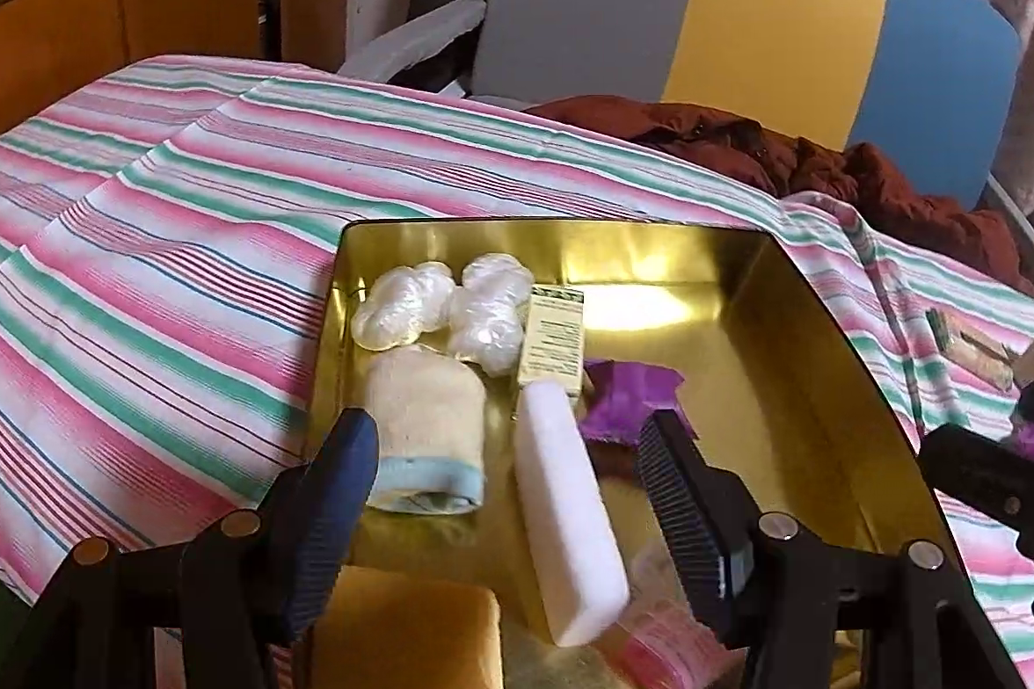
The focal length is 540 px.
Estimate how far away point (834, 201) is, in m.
0.501
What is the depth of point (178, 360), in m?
0.263
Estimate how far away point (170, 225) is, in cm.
34.8
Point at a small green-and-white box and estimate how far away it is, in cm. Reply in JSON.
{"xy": [553, 345], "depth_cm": 26.7}
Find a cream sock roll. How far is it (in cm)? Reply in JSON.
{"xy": [424, 433], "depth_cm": 20.8}
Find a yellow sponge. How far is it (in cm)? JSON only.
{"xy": [406, 653], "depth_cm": 14.4}
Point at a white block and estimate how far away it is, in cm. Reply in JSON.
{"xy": [569, 530], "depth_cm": 16.8}
